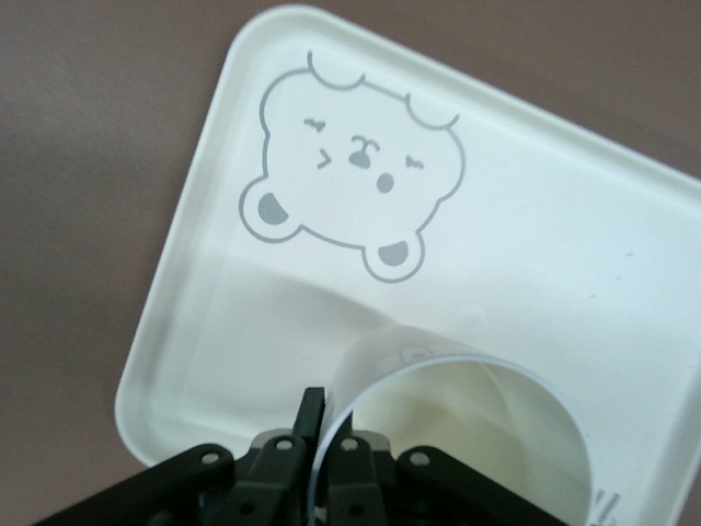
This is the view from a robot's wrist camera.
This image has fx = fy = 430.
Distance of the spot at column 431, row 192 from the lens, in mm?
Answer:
207 millimetres
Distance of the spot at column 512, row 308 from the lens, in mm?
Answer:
219 millimetres
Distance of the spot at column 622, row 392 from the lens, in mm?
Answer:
235 millimetres
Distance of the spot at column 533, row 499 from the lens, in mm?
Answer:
147 millimetres
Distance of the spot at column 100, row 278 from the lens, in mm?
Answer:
193 millimetres
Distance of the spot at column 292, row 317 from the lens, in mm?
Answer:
204 millimetres
